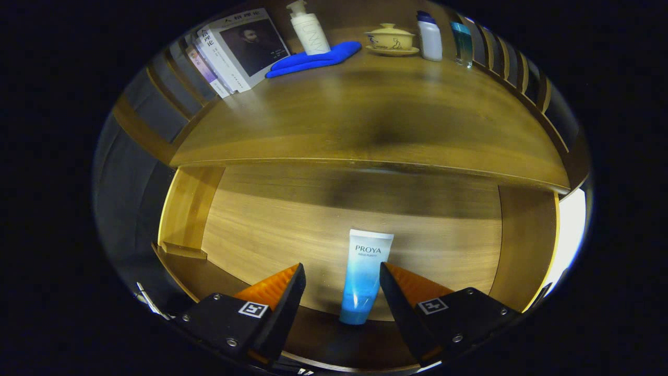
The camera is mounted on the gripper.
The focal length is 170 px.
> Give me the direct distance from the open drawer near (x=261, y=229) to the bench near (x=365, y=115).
about 20.9 cm
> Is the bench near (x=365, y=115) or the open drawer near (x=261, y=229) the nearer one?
the bench
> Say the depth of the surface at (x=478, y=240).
about 15.5 cm
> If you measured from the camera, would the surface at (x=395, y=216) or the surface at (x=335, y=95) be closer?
the surface at (x=335, y=95)
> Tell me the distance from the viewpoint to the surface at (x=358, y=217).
about 20.1 cm
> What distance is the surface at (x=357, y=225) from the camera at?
about 19.7 cm
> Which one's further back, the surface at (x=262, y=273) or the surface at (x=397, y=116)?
the surface at (x=262, y=273)
